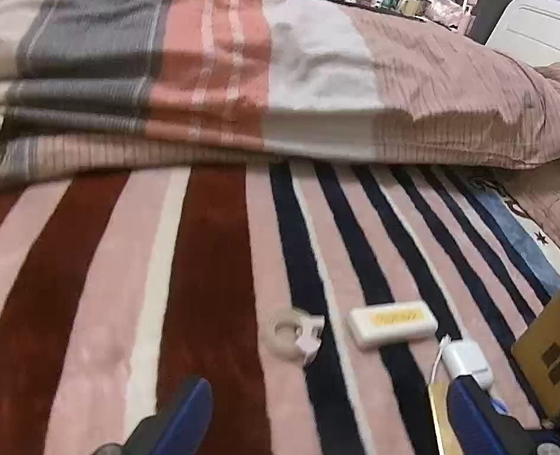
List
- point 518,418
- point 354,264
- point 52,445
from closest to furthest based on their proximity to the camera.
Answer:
point 52,445
point 518,418
point 354,264

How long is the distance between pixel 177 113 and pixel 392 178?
13.56 inches

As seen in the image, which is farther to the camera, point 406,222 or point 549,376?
point 406,222

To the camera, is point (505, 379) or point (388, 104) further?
point (388, 104)

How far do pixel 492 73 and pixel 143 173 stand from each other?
0.59 m

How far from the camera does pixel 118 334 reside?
0.808 feet

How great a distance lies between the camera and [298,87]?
47.4 cm

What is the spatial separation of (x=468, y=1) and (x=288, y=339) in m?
1.83

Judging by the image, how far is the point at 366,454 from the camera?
202mm

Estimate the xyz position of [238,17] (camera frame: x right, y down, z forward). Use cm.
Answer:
(-7.3, -32.4, 48.9)

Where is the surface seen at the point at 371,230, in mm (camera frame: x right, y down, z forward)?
(109, 3, 426)

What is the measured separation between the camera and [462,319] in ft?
1.07

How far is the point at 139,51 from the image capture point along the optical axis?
39.9 cm

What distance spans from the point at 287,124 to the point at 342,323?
0.934 ft

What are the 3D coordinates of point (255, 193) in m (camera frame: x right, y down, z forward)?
(-0.030, -0.042, 0.444)

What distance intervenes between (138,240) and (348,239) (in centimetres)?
22.4

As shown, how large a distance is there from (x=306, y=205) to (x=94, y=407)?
0.33 m

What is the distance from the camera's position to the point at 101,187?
392 millimetres

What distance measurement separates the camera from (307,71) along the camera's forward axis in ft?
1.57

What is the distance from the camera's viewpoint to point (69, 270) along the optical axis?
0.933ft

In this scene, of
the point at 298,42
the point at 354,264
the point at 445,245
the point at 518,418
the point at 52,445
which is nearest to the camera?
the point at 52,445

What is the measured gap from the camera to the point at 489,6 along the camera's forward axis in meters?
1.16
